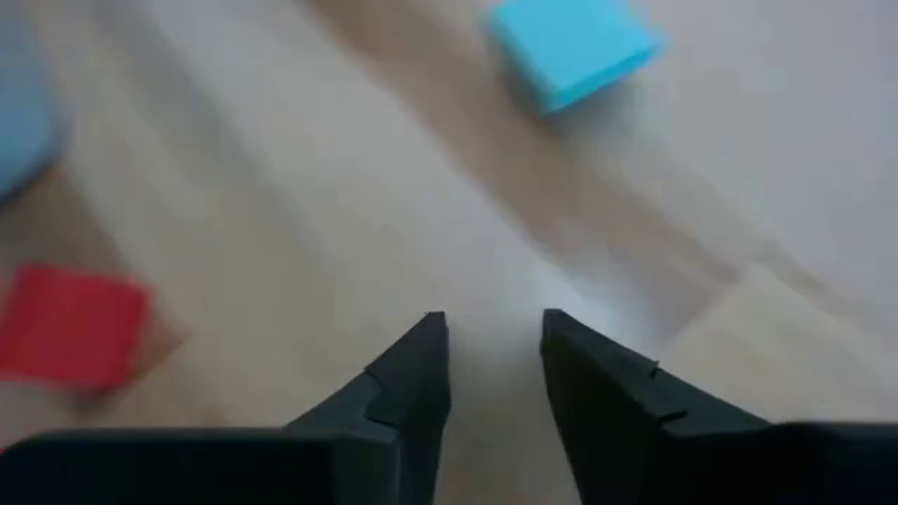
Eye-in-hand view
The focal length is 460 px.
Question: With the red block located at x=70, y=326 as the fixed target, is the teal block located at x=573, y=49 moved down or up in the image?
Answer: down

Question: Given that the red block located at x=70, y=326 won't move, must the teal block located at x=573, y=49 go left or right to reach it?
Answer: left

